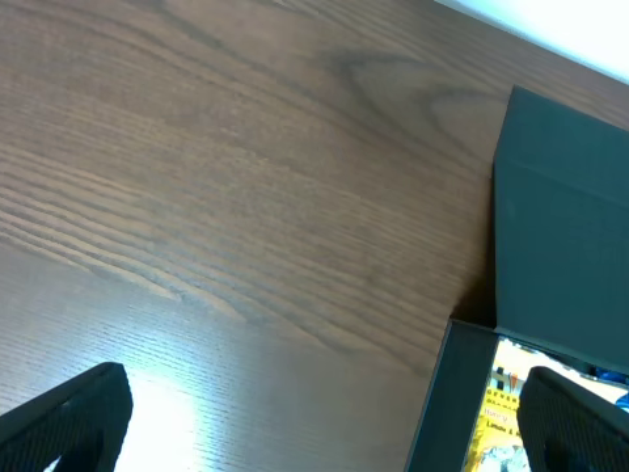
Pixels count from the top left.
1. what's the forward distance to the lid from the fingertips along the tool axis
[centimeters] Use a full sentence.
Only counting the approach direction, the lid is forward of the fingertip plane by 23.3 centimeters.
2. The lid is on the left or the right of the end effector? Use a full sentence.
With respect to the fingers, the lid is located on the right.
